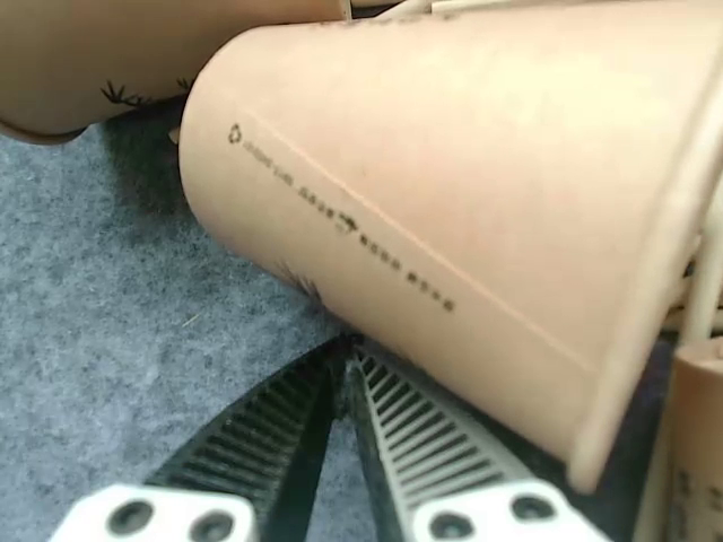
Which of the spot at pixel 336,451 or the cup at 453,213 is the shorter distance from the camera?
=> cup at 453,213
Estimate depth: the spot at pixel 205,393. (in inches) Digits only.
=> 5.8
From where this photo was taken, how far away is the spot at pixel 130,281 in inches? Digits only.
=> 6.2
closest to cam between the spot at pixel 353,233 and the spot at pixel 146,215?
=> spot at pixel 353,233
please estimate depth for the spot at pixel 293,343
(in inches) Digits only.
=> 5.7
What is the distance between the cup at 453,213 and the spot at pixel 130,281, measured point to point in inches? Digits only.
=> 4.8
